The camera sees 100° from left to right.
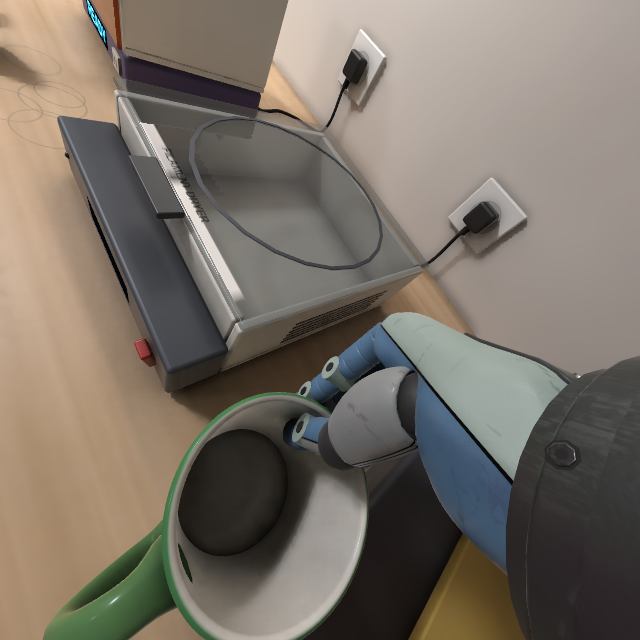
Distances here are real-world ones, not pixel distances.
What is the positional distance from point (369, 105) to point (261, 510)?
670mm

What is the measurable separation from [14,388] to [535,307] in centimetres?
60.8

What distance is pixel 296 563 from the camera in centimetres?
12.3

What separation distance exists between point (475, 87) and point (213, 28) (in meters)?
0.381

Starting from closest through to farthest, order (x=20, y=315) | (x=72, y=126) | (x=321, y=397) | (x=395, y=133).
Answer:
(x=321, y=397)
(x=20, y=315)
(x=72, y=126)
(x=395, y=133)

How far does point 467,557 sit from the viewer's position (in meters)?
0.204

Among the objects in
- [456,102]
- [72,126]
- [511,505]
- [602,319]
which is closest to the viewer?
[511,505]

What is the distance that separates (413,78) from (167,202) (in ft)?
1.655

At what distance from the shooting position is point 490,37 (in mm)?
374

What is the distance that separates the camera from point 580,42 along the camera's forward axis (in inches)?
12.55

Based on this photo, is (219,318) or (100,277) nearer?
(219,318)

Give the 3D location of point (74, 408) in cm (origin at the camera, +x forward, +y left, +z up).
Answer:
(19.3, 17.8, -6.4)

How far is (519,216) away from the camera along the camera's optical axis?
0.399 meters

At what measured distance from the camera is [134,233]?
214 mm

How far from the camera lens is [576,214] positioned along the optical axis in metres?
0.362

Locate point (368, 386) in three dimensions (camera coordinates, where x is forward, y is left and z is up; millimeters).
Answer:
(81, -15, -20)

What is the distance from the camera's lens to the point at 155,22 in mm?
320

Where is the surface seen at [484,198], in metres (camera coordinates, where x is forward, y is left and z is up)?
(0.425, -0.263, 0.194)

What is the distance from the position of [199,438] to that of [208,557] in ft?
0.320

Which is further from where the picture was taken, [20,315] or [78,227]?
[78,227]

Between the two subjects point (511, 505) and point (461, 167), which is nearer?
point (511, 505)

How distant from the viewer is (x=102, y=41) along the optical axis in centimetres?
38.1

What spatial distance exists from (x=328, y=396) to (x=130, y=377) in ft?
0.587
